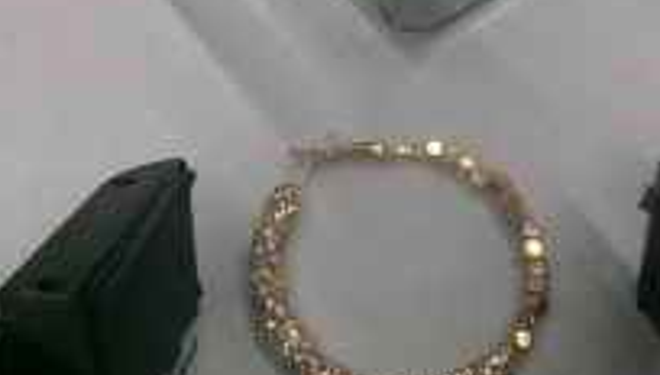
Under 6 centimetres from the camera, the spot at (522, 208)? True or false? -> False.
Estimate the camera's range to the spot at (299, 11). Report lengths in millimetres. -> The camera sees the spot at (299, 11) at a depth of 126 millimetres.
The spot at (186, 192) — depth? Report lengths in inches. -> The spot at (186, 192) is at a depth of 3.6 inches.
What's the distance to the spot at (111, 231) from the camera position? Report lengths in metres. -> The distance from the camera to the spot at (111, 231) is 0.075 metres.
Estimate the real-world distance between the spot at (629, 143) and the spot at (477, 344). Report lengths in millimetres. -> The estimated distance from the spot at (477, 344) to the spot at (629, 143) is 43 millimetres.
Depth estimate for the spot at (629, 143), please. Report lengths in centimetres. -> The spot at (629, 143) sits 11.3 centimetres from the camera.
